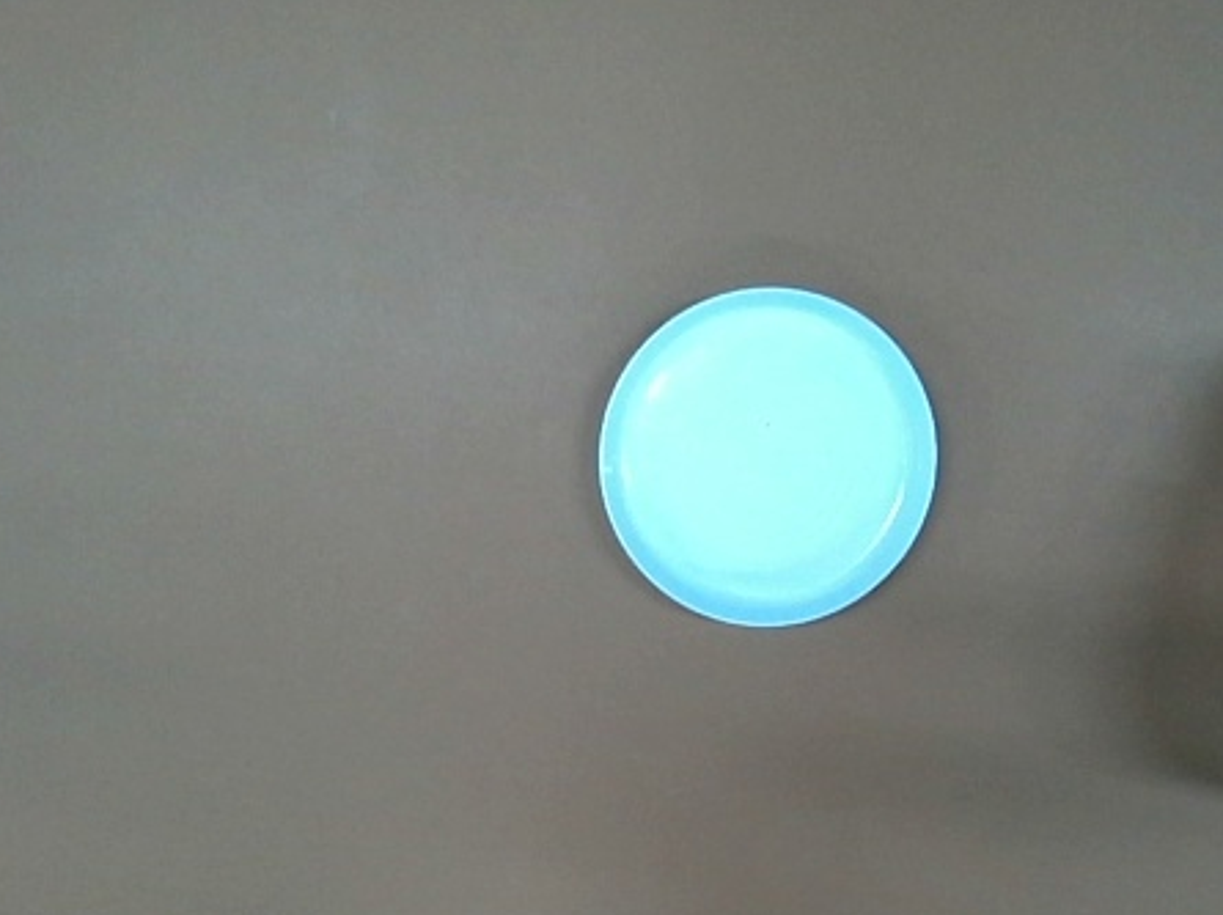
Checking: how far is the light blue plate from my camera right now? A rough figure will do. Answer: approx. 0.60 meters
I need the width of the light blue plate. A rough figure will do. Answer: approx. 0.18 meters
